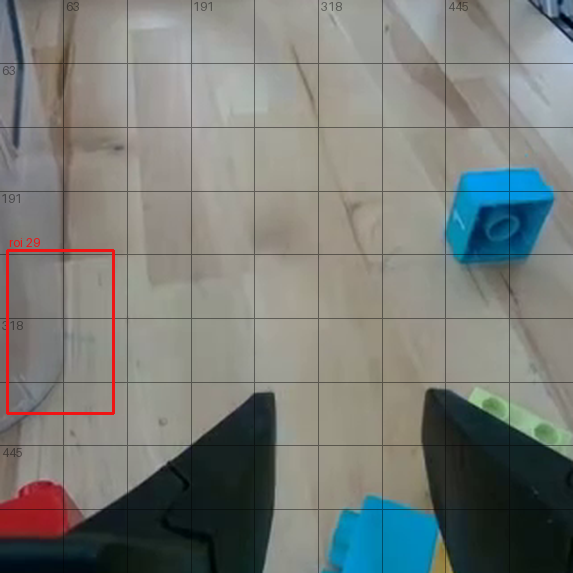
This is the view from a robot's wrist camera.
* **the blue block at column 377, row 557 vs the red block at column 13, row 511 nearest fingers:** blue block
